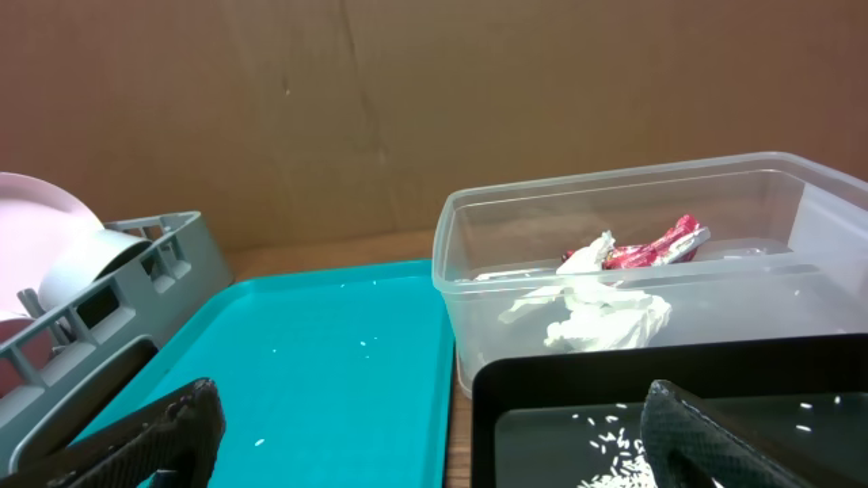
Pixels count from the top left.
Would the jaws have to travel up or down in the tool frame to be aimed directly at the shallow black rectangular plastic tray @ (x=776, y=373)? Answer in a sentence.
For pointing at the shallow black rectangular plastic tray @ (x=776, y=373), the required vertical shift in the end effector's frame is down.

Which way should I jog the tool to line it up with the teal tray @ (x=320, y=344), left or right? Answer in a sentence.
Compared with the jaws, the teal tray @ (x=320, y=344) is off to the left.

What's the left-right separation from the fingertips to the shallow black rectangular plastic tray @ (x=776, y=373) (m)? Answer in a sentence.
To be in line with the shallow black rectangular plastic tray @ (x=776, y=373), the fingertips should slide 0.226 meters right.

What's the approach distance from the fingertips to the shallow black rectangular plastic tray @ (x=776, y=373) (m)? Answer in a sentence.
The remaining forward travel before the fingers are even with the shallow black rectangular plastic tray @ (x=776, y=373) is 0.155 meters.

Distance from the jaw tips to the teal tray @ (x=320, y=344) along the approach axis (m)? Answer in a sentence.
The remaining forward travel before the fingers are even with the teal tray @ (x=320, y=344) is 0.278 meters.

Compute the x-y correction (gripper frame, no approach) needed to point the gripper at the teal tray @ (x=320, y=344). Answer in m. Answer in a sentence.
The sideways and vertical offset from the gripper's axis to the teal tray @ (x=320, y=344) is 0.109 meters left and 0.199 meters down.

